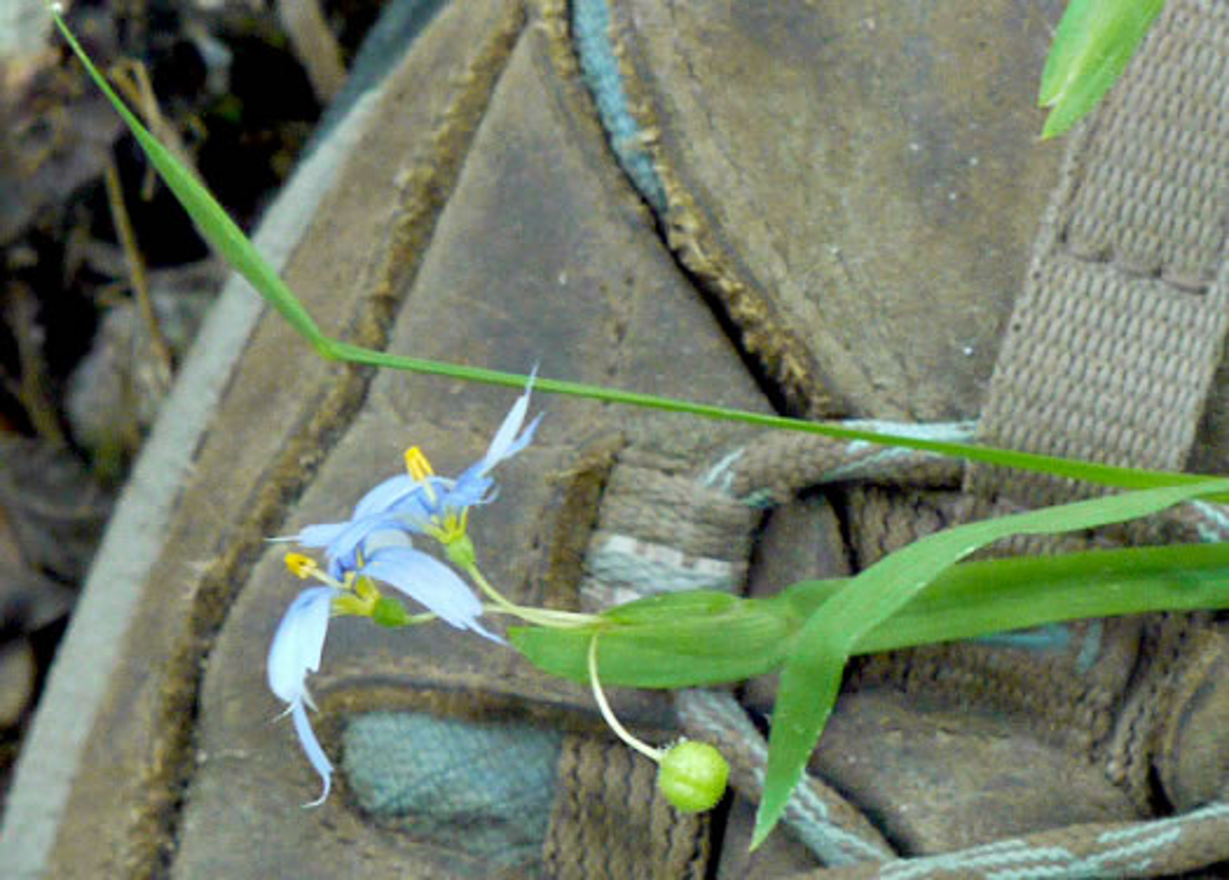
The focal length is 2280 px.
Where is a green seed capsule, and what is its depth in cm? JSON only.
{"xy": [694, 775], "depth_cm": 14.6}
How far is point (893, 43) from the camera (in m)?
0.196
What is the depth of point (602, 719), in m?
0.182
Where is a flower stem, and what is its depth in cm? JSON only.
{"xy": [530, 612], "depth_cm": 14.8}
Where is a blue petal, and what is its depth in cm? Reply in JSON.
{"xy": [427, 583], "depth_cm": 14.7}
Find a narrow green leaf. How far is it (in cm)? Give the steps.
Location: (207, 209)
Opposite edges: (55, 15), (319, 347)
Size in the image = sqrt((319 - 55)^2 + (347 - 15)^2) = 424 px
True size ≈ 2.8 cm
Depth = focal length * true size / size in the image = 2280 * 2.8 / 424 = 15.1 cm
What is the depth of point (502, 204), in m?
0.201
